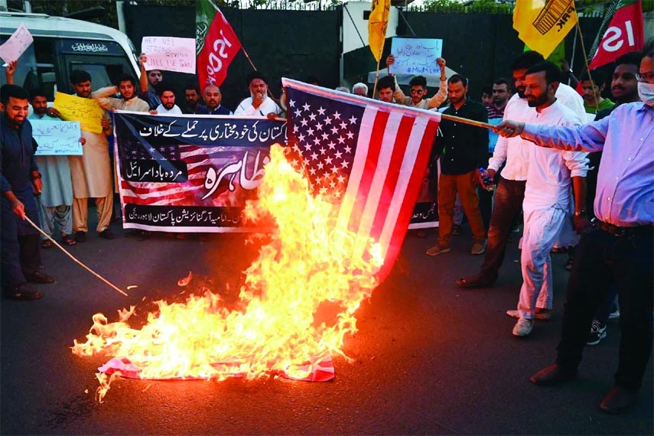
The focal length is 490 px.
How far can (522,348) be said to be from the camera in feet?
12.8

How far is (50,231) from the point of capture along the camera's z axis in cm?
673

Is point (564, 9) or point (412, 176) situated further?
point (564, 9)

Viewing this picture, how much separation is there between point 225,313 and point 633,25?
6.01 meters

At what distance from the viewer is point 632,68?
3.59 m

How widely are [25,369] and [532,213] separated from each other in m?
4.09

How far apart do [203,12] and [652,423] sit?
7.34 metres

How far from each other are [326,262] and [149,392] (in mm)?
1604

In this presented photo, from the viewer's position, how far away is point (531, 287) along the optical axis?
4031mm

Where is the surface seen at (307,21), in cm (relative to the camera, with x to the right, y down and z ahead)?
(-52, -535, 1319)

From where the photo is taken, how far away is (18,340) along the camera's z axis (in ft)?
13.0

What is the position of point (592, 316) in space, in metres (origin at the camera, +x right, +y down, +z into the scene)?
(1.77, 0.66, 3.24)

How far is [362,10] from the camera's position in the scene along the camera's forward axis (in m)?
13.6

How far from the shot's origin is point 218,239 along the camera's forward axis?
6887 millimetres

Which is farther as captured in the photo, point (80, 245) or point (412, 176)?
point (80, 245)

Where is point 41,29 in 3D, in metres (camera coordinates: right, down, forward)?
(-4.64, -3.07, 7.90)

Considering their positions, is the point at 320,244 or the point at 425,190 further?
the point at 425,190

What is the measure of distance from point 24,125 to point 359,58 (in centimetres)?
815

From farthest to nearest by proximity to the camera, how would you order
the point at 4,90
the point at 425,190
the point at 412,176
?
the point at 425,190 > the point at 4,90 > the point at 412,176

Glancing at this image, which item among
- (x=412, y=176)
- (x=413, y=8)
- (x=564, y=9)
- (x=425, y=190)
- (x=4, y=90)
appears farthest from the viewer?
(x=413, y=8)

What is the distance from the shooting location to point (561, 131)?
3.24 metres

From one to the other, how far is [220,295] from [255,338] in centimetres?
142

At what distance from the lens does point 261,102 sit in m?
7.01
